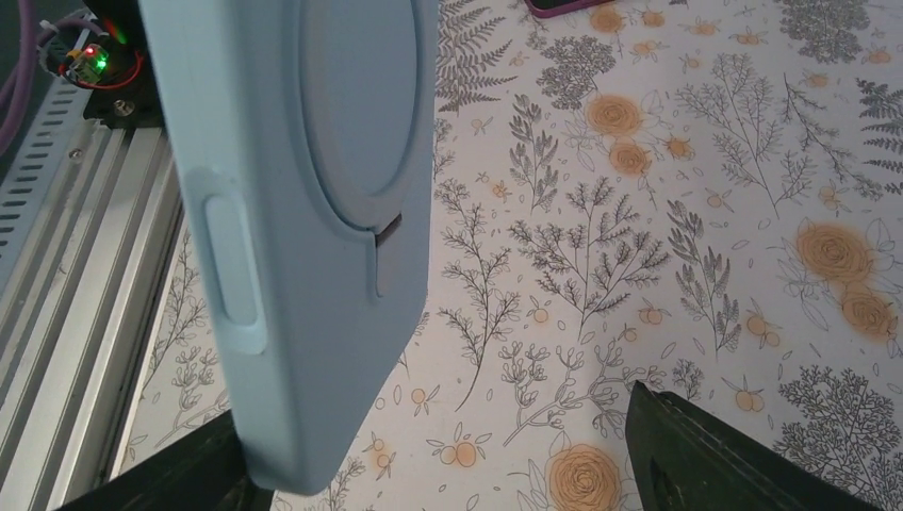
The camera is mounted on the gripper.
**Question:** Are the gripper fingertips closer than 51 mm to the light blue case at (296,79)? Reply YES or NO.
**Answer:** NO

